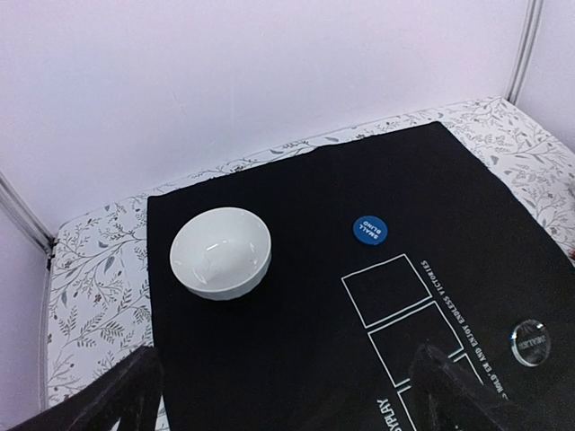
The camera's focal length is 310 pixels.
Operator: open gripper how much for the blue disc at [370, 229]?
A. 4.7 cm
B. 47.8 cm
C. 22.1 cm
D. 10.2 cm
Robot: A. 4.7 cm
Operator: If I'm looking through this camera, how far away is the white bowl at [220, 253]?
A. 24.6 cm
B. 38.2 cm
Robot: B. 38.2 cm
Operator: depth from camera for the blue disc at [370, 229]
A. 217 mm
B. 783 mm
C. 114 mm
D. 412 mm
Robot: D. 412 mm
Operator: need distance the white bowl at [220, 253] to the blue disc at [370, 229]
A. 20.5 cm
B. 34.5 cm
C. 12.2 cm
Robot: A. 20.5 cm
